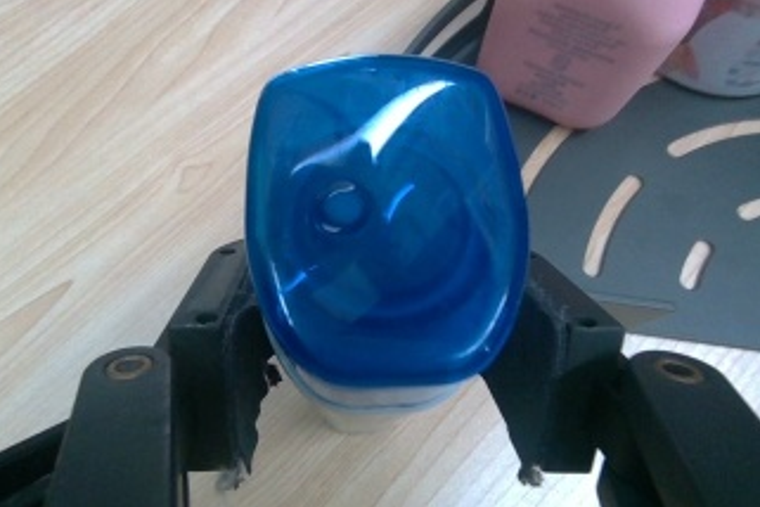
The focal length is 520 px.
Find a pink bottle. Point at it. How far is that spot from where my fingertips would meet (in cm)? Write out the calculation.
Where the fingertips would meet: pixel (368, 297), depth ≈ 11.4 cm
Pink bottle: pixel (583, 34), depth ≈ 19.1 cm
Ahead = object depth - fingertip depth = 19.1 - 11.4 = 7.7 cm
Right of the fingertips ≈ 8.7 cm
Down from the fingertips ≈ -9.3 cm
Total distance = √(ahead² + right² + down²) = √(7.7² + 8.7² + (-9.3)²) = 14.9 cm
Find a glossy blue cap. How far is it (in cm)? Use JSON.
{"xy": [420, 247], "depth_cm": 7.5}
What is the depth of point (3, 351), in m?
0.222
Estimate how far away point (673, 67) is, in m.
0.244
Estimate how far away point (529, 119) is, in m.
0.248
